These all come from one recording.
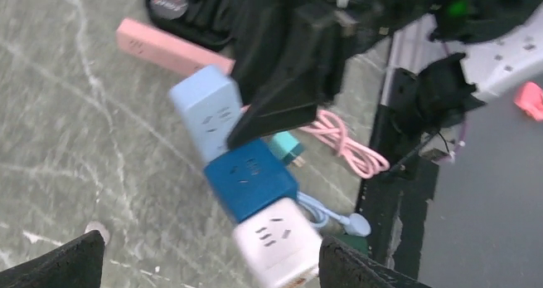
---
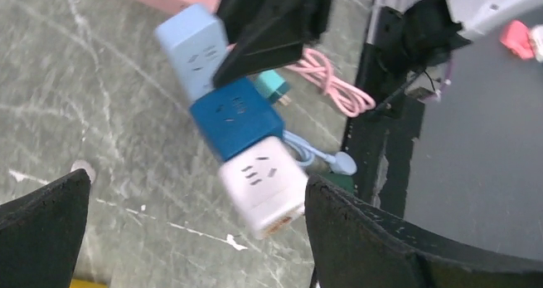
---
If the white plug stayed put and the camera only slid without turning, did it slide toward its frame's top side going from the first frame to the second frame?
no
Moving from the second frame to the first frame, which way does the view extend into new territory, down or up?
up
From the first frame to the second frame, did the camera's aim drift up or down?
down
